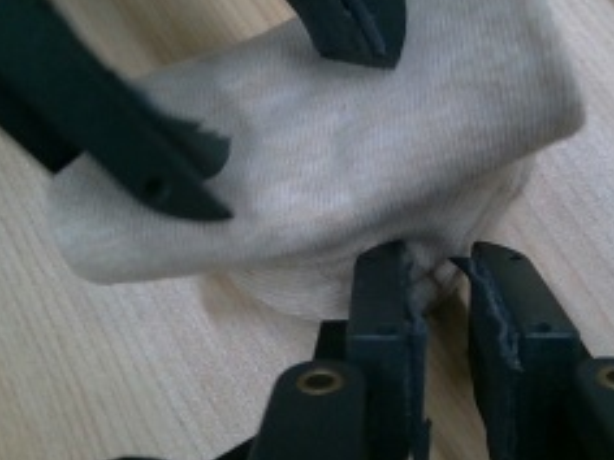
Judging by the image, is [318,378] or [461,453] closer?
[318,378]

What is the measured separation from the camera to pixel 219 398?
115 millimetres

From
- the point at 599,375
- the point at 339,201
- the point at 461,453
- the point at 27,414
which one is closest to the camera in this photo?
the point at 599,375

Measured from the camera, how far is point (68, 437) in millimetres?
120

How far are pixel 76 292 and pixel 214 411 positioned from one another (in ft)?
0.131

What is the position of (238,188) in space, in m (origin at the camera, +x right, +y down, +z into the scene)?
(-0.010, -0.006, 0.091)

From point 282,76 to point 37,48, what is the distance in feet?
0.113

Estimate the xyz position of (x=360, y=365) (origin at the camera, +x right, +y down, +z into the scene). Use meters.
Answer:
(0.006, 0.015, 0.064)

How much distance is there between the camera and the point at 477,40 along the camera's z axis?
0.253 feet

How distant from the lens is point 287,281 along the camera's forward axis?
0.326 ft

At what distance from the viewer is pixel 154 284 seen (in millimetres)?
124

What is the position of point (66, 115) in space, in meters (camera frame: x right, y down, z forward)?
(-0.028, -0.014, 0.073)

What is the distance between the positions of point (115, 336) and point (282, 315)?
0.035 m

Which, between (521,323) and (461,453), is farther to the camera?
(461,453)

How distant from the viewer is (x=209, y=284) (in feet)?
0.400

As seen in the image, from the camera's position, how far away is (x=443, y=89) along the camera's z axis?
80 millimetres

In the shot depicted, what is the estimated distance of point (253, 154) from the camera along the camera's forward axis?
0.091m

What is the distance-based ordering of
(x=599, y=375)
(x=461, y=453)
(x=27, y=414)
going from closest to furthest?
(x=599, y=375), (x=461, y=453), (x=27, y=414)

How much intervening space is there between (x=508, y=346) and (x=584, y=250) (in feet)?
0.178

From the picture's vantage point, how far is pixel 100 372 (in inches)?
4.80

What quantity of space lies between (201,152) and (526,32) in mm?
50

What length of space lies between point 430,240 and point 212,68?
0.045 metres

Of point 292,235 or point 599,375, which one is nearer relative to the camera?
point 599,375
